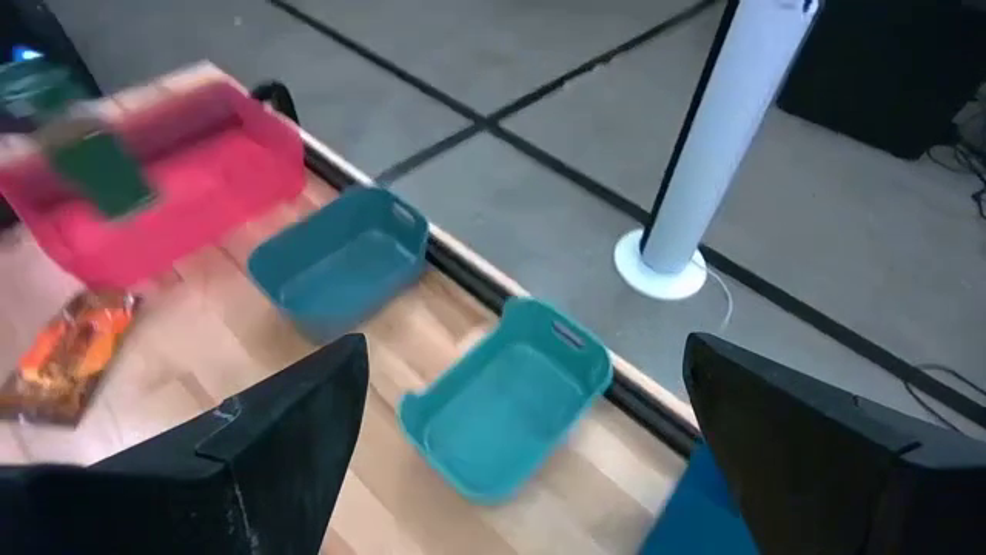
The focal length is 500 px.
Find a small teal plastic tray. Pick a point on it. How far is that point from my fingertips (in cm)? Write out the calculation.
Where the fingertips would meet: at (539, 361), depth: about 10.9 cm
Small teal plastic tray: at (487, 423), depth: about 40.9 cm
Ahead = object depth - fingertip depth = 40.9 - 10.9 = 30.0 cm
Right of the fingertips: about -1.3 cm
Down from the fingertips: about 10.2 cm
Distance = sqrt(ahead^2 + right^2 + down^2) = sqrt(30.0^2 + (-1.3)^2 + 10.2^2) = 31.7 cm
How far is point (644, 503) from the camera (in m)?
0.375
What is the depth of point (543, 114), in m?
2.219
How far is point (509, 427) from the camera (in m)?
0.406
